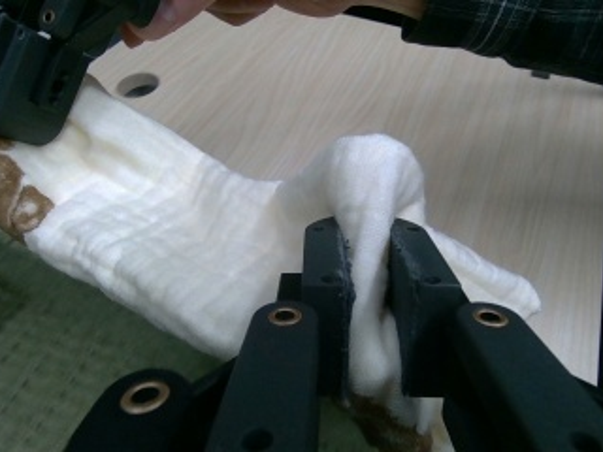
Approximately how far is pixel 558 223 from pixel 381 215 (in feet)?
1.067

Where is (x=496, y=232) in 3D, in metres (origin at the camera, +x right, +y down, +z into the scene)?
(0.172, 0.006, 0.350)

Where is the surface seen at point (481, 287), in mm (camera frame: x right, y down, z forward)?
(46, 16, 101)

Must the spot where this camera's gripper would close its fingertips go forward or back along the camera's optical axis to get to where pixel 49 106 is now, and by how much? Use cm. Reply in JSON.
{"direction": "forward", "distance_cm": 4.2}

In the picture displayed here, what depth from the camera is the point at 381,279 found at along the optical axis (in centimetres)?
9.7

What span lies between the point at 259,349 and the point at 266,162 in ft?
1.173

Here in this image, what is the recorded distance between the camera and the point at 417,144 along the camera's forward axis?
0.417 m

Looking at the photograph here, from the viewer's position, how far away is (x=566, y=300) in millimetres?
310

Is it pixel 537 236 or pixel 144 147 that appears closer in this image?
pixel 144 147

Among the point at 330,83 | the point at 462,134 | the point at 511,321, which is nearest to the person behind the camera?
the point at 511,321

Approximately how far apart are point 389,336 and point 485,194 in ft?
1.069

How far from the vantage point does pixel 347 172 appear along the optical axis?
0.376 ft

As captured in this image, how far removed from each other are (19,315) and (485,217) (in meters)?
0.389

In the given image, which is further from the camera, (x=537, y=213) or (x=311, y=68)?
(x=311, y=68)

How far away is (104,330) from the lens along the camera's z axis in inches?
12.25

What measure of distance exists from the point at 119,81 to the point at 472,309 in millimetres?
528

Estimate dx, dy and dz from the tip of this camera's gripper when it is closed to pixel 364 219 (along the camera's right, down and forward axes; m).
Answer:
(0.000, -0.009, -0.007)

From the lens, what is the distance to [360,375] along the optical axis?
0.290ft

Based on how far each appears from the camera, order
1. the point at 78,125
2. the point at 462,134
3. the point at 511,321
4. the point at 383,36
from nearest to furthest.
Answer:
the point at 511,321, the point at 78,125, the point at 462,134, the point at 383,36

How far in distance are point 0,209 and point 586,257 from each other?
15.57 inches

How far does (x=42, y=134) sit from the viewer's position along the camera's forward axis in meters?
0.153

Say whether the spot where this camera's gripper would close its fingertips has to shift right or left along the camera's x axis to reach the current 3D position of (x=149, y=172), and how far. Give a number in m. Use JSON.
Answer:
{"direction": "left", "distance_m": 0.077}

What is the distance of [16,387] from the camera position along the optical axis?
0.290 m

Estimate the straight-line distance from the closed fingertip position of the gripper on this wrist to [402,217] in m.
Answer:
0.016

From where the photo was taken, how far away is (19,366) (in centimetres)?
29.8

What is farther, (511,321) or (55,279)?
(55,279)

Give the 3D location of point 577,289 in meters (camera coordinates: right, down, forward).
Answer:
(0.223, 0.051, 0.316)
